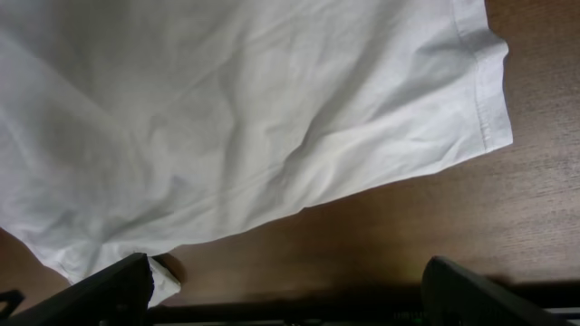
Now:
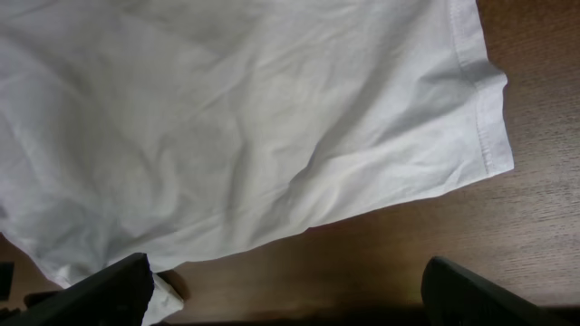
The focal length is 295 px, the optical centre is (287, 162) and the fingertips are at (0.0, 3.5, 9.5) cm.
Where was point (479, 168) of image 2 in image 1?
[478, 144]
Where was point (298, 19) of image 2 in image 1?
out of view
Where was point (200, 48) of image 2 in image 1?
[188, 22]
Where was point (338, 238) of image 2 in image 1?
[333, 218]
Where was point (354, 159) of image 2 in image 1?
[350, 136]
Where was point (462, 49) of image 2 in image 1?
[462, 17]
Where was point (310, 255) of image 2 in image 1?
[305, 236]
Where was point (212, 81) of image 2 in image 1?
[201, 58]
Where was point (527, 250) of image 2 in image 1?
[524, 226]
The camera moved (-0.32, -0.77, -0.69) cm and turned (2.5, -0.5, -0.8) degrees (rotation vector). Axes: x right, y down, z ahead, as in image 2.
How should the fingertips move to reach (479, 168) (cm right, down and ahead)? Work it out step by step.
In image 1: (478, 144)
Lens distortion: small
With the camera's turn undone = (478, 144) rotated by (-2.5, 0.5, 0.8) degrees = (482, 160)
Disparity in y = 160 - 168 = -8 px, too small to triangulate
Depth ≈ 24.1 cm
Right of the camera ≈ 15.9 cm
Down from the camera ≈ 0.6 cm
Offset = (right, down, depth) - fingertips = (15.9, 0.6, 24.1) - (0.0, 3.5, 9.5) = (15.9, -2.9, 14.6) cm
Between the fingers? no
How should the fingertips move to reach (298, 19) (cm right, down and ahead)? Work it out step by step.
In image 1: out of view, so can't triangulate
Depth ≈ 24.3 cm
Right of the camera = (x - centre x) * depth / focal length = (298 - 287) * 24.3 / 295 = 0.9 cm
Down from the camera = (y - centre y) * depth / focal length = (19 - 162) * 24.3 / 295 = -11.8 cm
Offset = (right, down, depth) - fingertips = (0.9, -11.8, 24.3) - (0.0, 3.5, 9.5) = (0.9, -15.3, 14.8) cm
Between the fingers? no
